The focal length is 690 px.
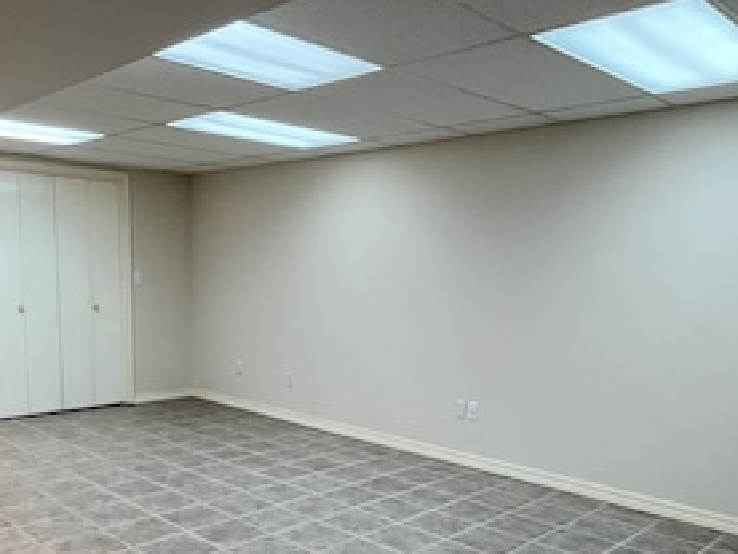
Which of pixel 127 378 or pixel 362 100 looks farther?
pixel 127 378

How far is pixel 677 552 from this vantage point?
351 cm

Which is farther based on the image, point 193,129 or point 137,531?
point 193,129

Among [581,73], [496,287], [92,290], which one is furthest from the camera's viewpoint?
[92,290]

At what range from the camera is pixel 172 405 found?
22.3ft

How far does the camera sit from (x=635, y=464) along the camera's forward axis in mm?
4196

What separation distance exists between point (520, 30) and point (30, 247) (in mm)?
4933

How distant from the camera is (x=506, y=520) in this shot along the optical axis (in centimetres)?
389

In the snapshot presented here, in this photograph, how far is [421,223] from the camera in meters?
5.30

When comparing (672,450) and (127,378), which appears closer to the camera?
(672,450)

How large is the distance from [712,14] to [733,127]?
138 cm

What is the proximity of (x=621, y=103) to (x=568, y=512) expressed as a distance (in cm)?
230

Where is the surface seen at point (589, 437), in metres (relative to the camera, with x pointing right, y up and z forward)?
(1.36, -1.04, 4.39)

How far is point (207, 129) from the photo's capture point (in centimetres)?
471

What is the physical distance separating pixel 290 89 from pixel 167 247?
3.87 metres

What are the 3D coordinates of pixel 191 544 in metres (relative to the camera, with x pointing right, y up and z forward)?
(-0.93, -1.39, 3.34)

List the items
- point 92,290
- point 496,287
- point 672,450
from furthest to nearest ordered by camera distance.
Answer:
point 92,290 → point 496,287 → point 672,450

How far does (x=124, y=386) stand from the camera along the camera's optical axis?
267 inches

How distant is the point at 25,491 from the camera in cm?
404

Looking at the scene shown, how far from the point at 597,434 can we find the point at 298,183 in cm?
329

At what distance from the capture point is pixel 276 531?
11.7 feet

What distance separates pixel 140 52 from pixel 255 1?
2.00 ft

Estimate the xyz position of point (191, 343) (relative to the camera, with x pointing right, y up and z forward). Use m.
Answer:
(-1.95, -0.76, 7.30)
